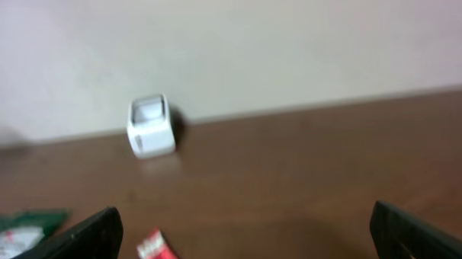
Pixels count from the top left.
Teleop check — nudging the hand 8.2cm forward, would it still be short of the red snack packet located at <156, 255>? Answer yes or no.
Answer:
Yes.
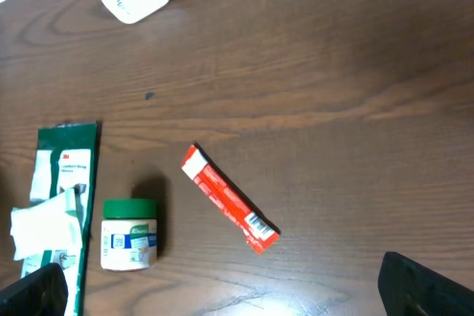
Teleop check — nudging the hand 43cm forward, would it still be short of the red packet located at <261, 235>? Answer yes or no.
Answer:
No.
